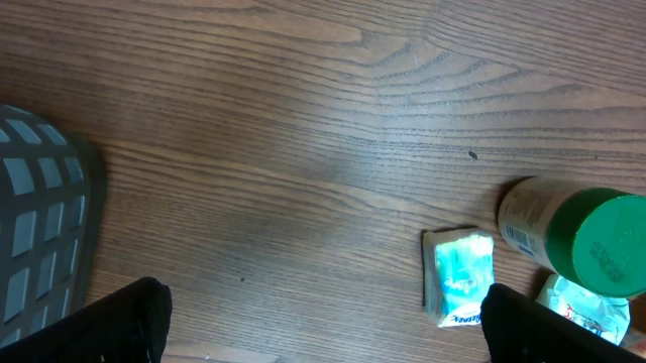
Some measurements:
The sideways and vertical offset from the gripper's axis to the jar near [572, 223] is 153 mm right and 38 mm down.
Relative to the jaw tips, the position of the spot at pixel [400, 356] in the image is lower.
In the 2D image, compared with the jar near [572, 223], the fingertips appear lower.
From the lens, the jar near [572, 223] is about 199 mm away.
